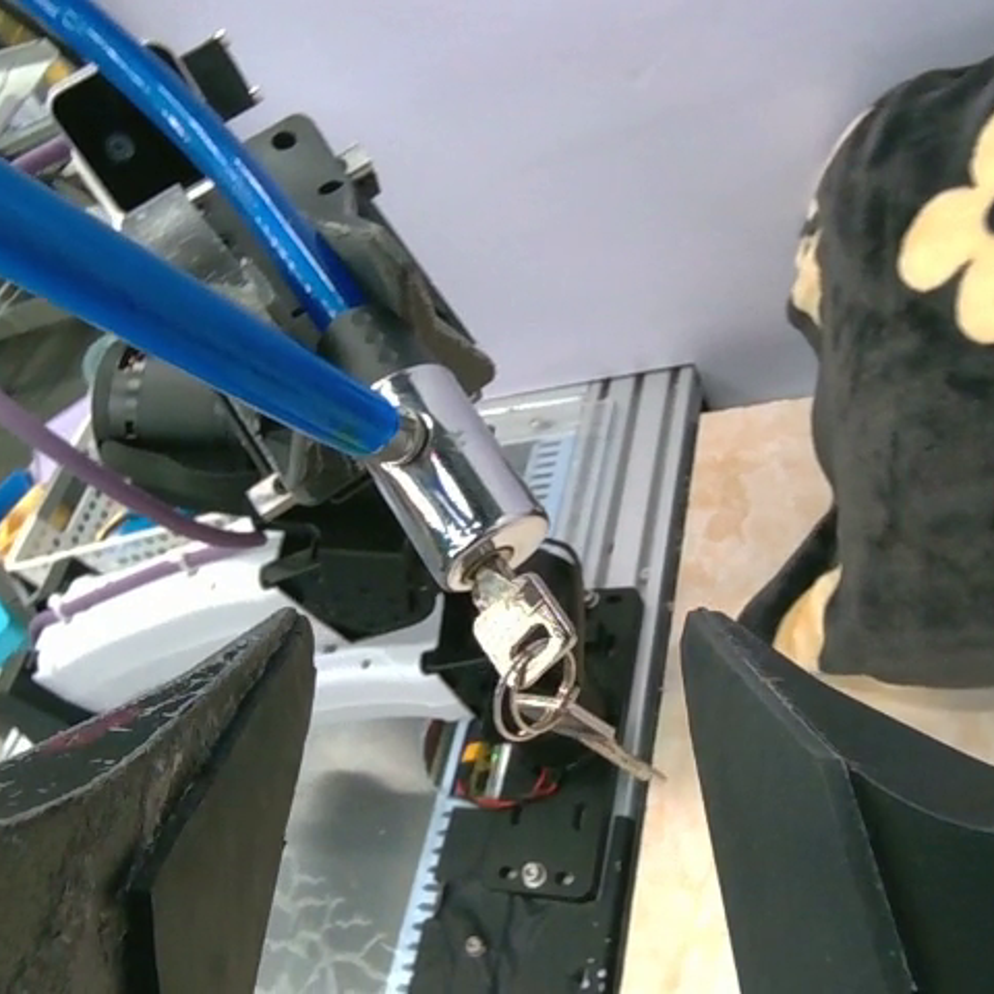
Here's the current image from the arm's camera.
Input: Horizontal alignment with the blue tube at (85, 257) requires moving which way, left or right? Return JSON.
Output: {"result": "left"}
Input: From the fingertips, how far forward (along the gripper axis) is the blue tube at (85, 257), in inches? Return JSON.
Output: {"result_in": 0.4}
